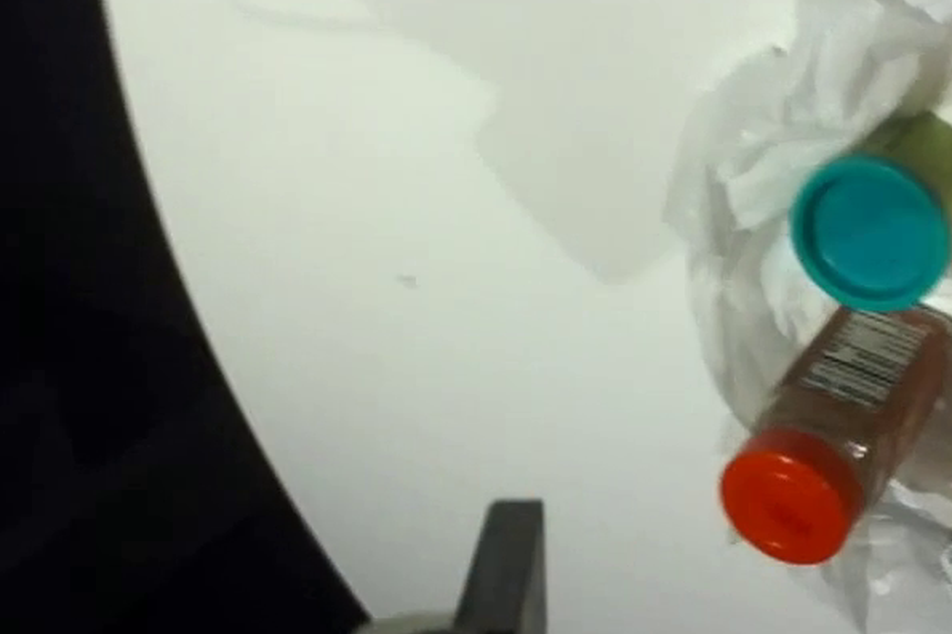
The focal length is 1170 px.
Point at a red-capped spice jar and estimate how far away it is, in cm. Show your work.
Position in the image: (864, 380)
Endpoints: (779, 381), (897, 463)
Size in pixels = √((897 - 779)² + (463 - 381)²) = 144 px
Real size ≈ 4.7 cm
Depth = focal length · real size / size in pixels = 1170 · 4.7 / 144 = 38.2 cm
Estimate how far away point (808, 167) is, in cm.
36.7
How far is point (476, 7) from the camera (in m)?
0.462
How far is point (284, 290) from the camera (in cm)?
62.7
